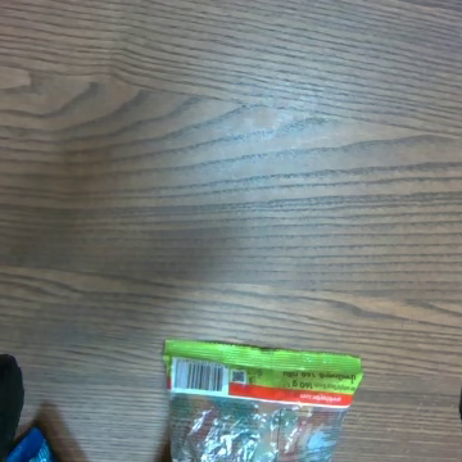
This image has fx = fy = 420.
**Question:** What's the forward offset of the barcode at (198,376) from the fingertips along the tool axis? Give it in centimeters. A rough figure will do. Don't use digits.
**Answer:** fifteen centimetres

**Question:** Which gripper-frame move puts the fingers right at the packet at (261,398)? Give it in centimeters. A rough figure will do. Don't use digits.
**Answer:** right by two centimetres / down by seventeen centimetres / forward by fifteen centimetres

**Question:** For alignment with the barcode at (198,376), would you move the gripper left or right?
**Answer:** left

